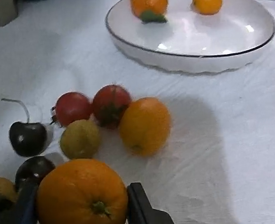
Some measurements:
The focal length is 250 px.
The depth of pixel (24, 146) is 0.157 meters.
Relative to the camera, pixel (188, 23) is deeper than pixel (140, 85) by 0.059 meters.
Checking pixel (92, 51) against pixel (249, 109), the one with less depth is pixel (249, 109).
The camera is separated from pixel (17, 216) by 0.080 meters.
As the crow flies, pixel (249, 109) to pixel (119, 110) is 0.100 meters.
